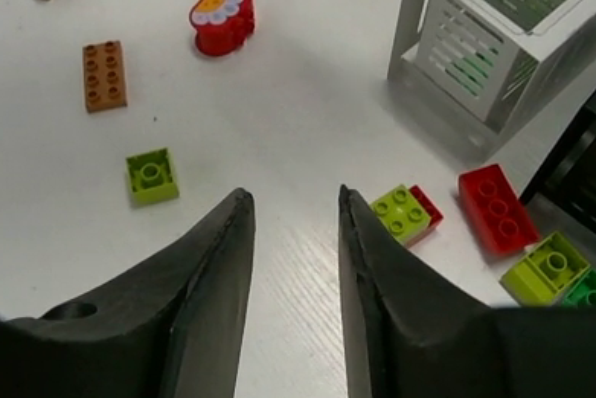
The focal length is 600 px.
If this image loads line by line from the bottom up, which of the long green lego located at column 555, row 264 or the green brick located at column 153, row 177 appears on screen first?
The long green lego
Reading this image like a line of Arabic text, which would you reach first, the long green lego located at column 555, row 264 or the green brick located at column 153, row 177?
The long green lego
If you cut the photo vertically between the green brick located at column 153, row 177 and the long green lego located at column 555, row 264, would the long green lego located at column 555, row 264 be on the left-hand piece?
No
